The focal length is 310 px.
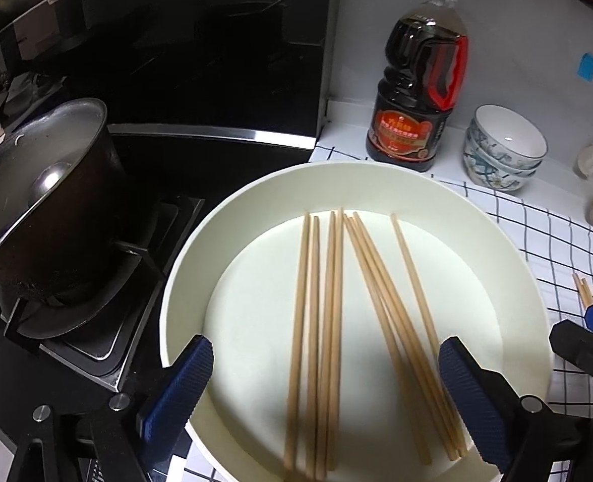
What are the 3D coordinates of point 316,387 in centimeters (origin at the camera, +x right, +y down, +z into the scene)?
(1.3, 10.7, 20.8)

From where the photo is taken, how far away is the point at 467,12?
28.2cm

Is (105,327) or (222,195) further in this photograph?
(222,195)

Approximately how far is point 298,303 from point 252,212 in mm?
88

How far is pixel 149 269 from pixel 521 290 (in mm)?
335

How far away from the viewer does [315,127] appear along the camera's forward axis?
409 mm

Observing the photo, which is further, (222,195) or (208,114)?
(208,114)

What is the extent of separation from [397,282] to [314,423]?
142 mm

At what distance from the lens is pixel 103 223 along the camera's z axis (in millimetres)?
227

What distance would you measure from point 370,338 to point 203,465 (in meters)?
0.165

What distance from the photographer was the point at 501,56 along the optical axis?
0.309 meters

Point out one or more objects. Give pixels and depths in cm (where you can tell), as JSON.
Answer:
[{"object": "pot", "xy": [39, 205]}, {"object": "white plate", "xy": [503, 241], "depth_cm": 23.0}]

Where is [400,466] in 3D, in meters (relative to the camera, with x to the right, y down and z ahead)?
(0.071, 0.162, 0.170)

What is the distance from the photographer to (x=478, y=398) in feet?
0.233

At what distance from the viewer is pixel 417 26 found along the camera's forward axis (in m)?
0.258

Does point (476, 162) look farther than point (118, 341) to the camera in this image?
Yes

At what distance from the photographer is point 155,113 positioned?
17.31 inches

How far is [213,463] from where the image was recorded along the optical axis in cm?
13.0
